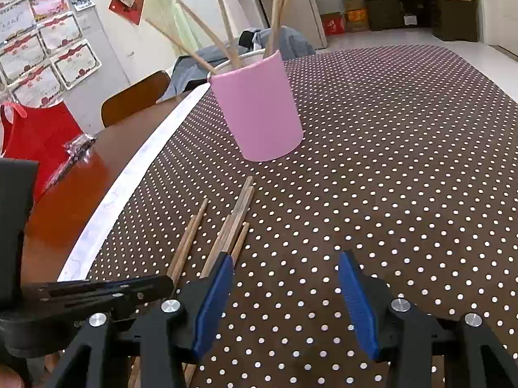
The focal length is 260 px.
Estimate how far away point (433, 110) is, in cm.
28.1
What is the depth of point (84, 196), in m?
0.40
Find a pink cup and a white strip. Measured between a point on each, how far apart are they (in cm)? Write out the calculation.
Pink cup: at (253, 95), depth ≈ 23.8 cm
White strip: at (96, 232), depth ≈ 29.5 cm
Offset in the image plane ≈ 28.3 cm
Depth offset = 29.5 - 23.8 = 5.7 cm
Straight-line distance = √(offset in the image plane² + depth offset²) = √(28.3² + 5.7²) = 28.9 cm
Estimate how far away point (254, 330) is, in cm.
15.6
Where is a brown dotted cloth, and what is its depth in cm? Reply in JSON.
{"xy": [417, 168], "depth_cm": 21.9}
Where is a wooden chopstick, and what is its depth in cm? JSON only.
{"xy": [234, 59], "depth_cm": 26.7}
